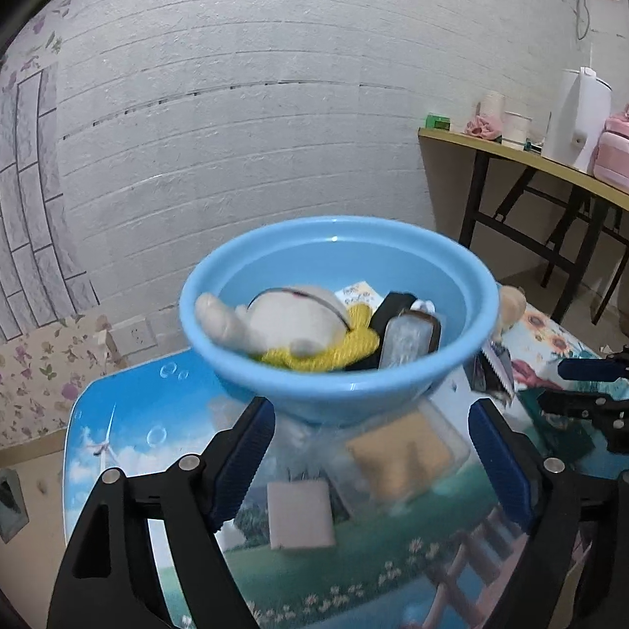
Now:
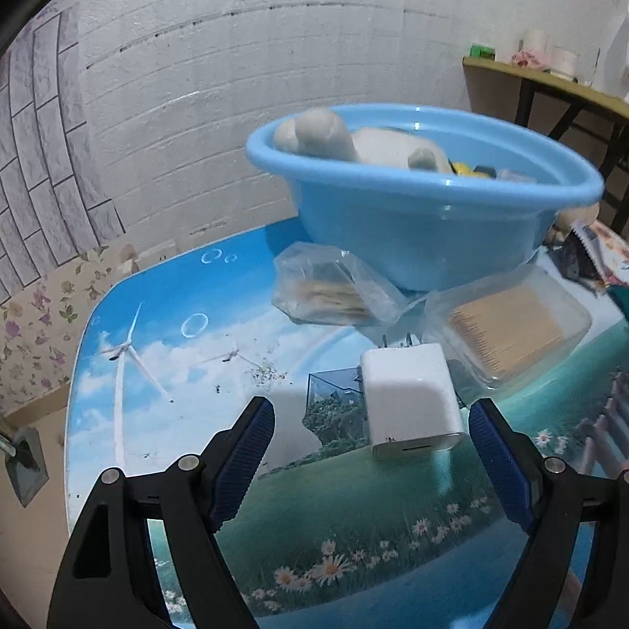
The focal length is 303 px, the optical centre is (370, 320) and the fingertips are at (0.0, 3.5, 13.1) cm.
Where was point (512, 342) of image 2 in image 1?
[392, 472]
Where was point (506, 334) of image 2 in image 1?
[387, 465]
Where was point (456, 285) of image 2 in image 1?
[349, 425]
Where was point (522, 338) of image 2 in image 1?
[404, 467]
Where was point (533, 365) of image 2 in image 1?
[411, 489]
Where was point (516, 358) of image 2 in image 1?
[396, 484]
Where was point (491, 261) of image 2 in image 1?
[377, 408]
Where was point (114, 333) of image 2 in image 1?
[95, 431]
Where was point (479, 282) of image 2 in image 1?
[368, 421]
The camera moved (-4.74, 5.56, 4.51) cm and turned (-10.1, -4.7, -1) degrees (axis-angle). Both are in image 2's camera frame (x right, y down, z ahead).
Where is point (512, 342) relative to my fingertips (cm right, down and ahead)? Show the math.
Match in image 1: (392, 472)
Lens distortion: too large to triangulate
Depth ≈ 15.5 cm
Right of the camera ≈ 7.9 cm
Down from the camera ≈ 1.2 cm
Offset = (right, down, depth) - fingertips = (7.9, 1.2, 15.5) - (0.0, 3.5, 13.1) = (7.9, -2.3, 2.4) cm
Is that point where the fingertips would close? no
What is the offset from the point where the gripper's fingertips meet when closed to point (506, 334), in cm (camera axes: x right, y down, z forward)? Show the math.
Match in image 1: (387, 465)
Lens distortion: too large to triangulate
Depth ≈ 15.8 cm
Right of the camera ≈ 7.6 cm
Down from the camera ≈ 0.8 cm
Offset = (right, down, depth) - fingertips = (7.6, 0.8, 15.8) - (0.0, 3.5, 13.1) = (7.6, -2.7, 2.7) cm
Is that point where the fingertips would close? no
